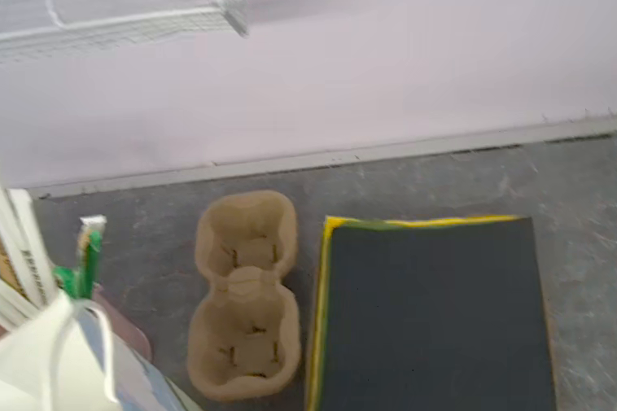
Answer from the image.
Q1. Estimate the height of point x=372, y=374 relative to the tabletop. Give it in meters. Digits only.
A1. 0.052

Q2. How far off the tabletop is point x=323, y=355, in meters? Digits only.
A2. 0.053

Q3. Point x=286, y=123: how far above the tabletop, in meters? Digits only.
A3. 0.032

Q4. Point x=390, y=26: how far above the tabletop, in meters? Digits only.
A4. 0.139

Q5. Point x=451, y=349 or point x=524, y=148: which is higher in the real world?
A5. point x=451, y=349

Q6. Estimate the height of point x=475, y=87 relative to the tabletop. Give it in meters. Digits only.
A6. 0.050

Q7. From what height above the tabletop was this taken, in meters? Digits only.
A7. 0.509

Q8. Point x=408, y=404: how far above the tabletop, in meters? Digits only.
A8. 0.050

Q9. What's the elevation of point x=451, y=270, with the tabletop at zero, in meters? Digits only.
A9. 0.053

